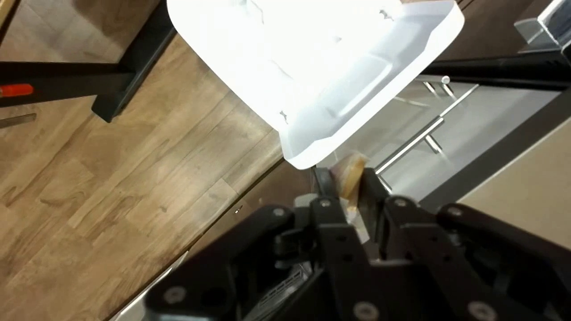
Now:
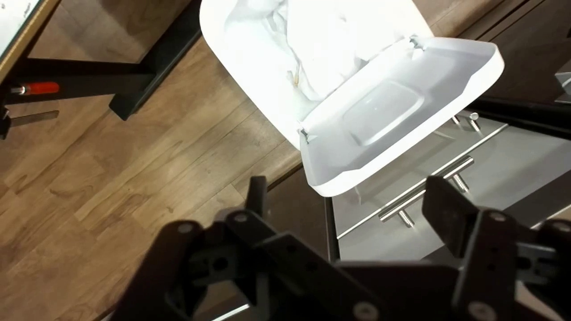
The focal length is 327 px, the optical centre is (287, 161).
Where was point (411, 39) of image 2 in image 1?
[381, 10]
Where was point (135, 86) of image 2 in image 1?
[115, 86]
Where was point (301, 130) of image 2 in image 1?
[280, 112]
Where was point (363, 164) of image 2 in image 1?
[335, 131]
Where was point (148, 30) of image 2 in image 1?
[124, 29]
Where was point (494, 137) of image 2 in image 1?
[467, 98]
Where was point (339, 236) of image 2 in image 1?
hidden
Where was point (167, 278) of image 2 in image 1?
on the gripper
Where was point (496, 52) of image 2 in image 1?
[454, 7]
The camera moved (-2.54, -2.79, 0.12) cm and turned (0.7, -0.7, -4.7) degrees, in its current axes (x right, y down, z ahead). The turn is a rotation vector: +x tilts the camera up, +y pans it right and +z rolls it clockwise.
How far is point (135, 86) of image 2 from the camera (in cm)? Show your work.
In image 1: (115, 86)
Lens distortion: small
Corrected for the turn = (115, 86) rotated by (-0.7, 0.7, 4.7) degrees = (127, 77)
Disparity in y = 77 - 86 = -9 px, too small to triangulate
Estimated depth ≈ 104.7 cm
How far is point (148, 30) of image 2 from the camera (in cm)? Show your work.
In image 1: (124, 29)
Lens distortion: small
Corrected for the turn = (124, 29) rotated by (-0.7, 0.7, 4.7) degrees = (141, 22)
Disparity in y = 22 - 30 = -8 px, too small to triangulate
Estimated depth ≈ 115.2 cm
